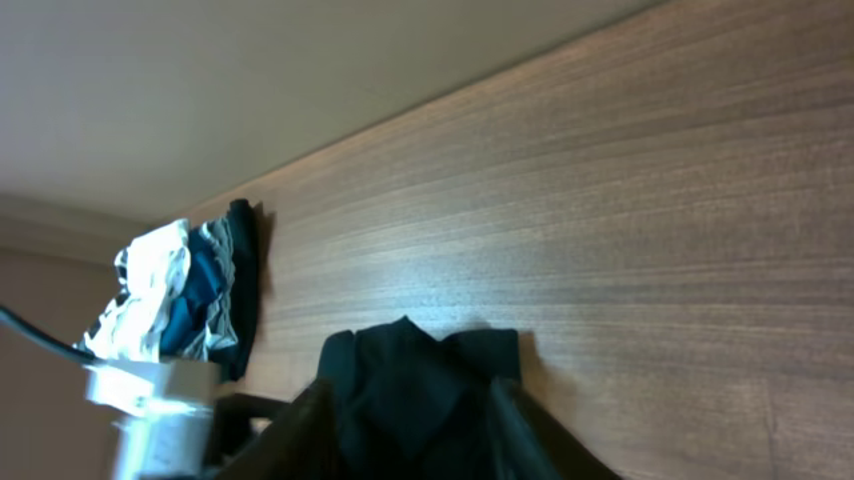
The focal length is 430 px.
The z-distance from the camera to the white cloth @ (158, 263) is sixty-one centimetres.
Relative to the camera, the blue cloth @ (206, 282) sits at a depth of fifty-nine centimetres.
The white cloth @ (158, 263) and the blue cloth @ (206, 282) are eight centimetres apart.
